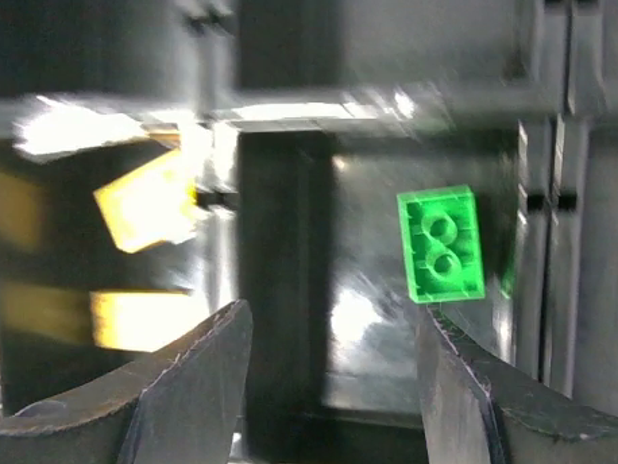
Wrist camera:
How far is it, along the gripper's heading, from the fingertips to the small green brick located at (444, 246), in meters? 0.069
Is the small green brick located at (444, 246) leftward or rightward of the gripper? right
